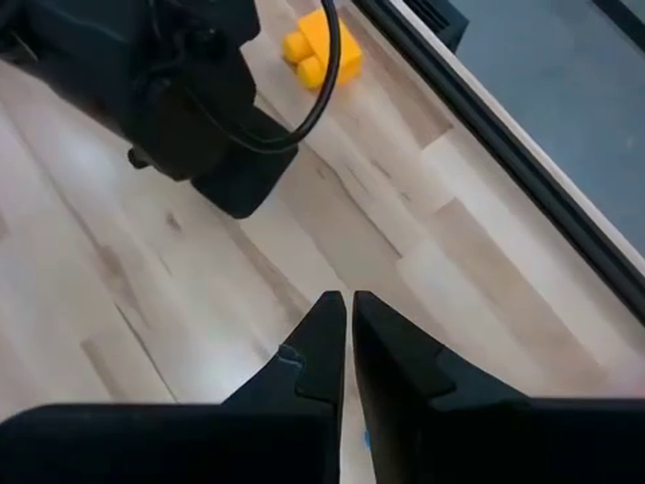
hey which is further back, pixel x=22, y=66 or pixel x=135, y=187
pixel x=135, y=187
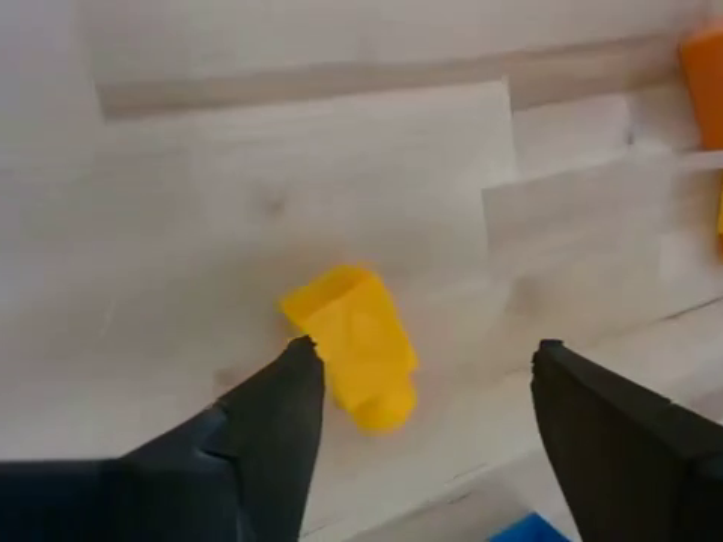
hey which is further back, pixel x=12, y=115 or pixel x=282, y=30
pixel x=282, y=30
